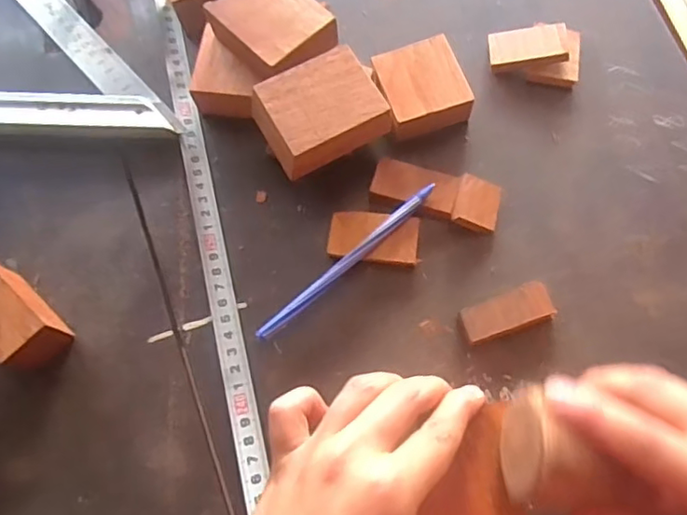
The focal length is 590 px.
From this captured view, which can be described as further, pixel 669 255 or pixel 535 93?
pixel 535 93

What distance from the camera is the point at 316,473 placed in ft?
0.882

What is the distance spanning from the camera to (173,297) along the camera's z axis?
0.373 m

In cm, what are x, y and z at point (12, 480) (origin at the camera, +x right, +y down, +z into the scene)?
(-17.3, 11.7, 34.7)

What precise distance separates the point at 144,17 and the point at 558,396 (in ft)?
1.255

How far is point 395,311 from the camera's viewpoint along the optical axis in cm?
36.2

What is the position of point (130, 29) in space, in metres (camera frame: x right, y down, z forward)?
(-0.155, -0.167, 0.437)

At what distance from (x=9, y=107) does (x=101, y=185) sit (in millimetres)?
82

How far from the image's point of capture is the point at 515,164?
388mm

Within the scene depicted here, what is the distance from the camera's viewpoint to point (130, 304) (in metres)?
0.372

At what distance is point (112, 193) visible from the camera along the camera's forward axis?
1.298 feet

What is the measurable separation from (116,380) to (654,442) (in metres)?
0.281

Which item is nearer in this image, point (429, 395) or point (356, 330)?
point (429, 395)

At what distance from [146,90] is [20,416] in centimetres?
21.1

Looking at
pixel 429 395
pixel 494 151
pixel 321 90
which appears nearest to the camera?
pixel 429 395

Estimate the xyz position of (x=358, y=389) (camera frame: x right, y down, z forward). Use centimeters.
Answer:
(0.8, 6.4, 29.7)

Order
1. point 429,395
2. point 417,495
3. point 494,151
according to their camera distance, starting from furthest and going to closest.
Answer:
point 494,151, point 429,395, point 417,495

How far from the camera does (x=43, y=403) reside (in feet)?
1.177

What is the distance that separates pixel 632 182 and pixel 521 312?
0.408 feet

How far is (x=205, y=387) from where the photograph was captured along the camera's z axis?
1.165 ft

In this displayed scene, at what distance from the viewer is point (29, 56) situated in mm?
428

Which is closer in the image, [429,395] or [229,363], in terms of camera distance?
[429,395]

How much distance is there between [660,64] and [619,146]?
0.262ft
